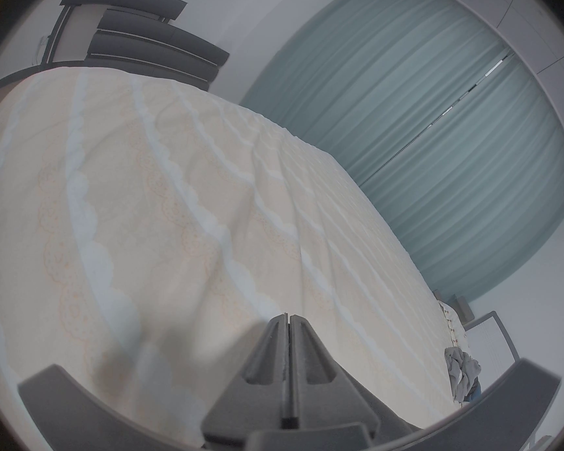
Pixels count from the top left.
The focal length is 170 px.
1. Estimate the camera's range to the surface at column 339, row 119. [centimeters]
127.7 centimeters
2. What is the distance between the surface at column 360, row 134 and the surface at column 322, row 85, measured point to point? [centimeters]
58.7 centimeters
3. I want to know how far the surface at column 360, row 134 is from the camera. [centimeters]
122.9 centimeters
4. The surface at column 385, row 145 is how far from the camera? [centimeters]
116.1 centimeters
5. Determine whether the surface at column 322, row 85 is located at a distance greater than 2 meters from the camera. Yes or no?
no
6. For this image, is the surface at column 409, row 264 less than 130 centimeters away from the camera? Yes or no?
yes
